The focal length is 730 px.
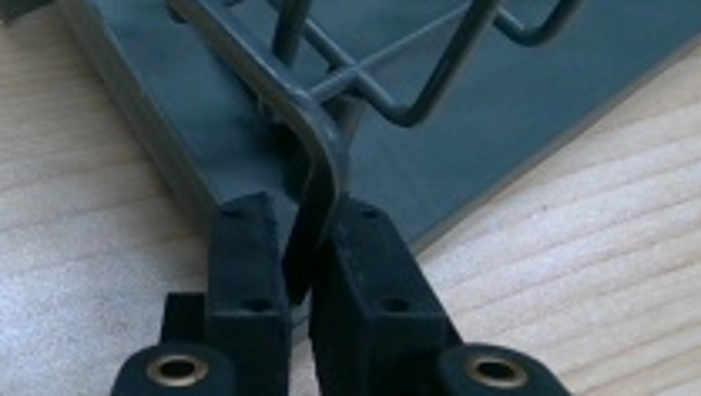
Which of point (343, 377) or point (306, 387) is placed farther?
point (306, 387)

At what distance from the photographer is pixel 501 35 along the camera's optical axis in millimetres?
148

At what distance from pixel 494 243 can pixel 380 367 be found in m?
0.08

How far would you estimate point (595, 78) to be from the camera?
0.504 feet

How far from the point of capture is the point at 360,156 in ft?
0.39

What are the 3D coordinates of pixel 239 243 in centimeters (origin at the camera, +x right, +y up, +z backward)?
(-1.3, -0.5, -8.5)

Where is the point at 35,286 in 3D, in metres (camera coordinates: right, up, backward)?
(-0.054, -0.015, -0.118)

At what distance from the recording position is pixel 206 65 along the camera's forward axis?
112 millimetres

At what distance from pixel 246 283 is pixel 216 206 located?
2.5cm

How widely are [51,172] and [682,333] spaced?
124 mm

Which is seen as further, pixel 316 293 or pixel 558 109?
pixel 558 109

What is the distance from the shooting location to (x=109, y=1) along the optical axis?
0.11m

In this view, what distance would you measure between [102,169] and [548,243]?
0.09 meters

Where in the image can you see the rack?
(451, 31)

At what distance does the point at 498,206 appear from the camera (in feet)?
0.51

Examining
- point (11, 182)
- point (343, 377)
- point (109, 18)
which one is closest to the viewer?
point (343, 377)

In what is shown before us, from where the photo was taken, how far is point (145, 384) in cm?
6.3

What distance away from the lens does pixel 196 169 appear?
0.326 ft
